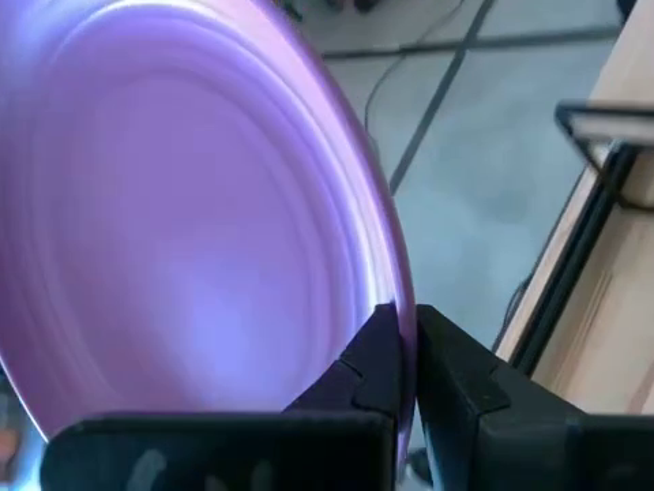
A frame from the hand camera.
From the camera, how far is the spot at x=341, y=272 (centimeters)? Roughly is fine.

12 centimeters

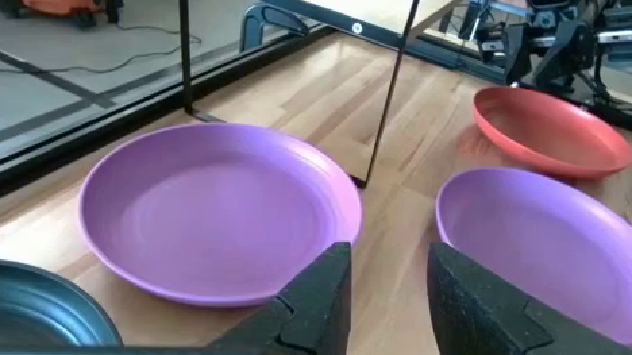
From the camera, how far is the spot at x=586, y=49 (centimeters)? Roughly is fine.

46 centimeters

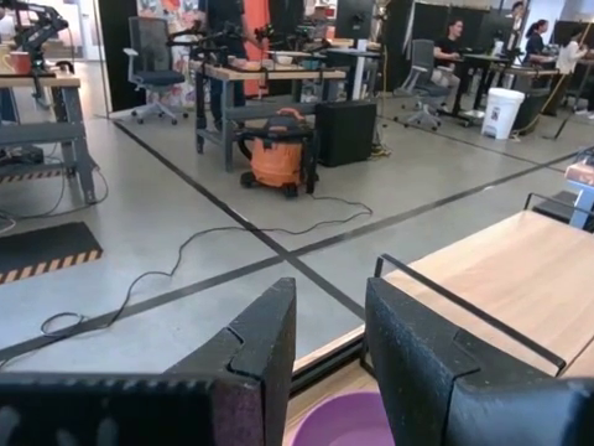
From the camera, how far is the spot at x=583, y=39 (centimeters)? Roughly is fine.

520 centimeters

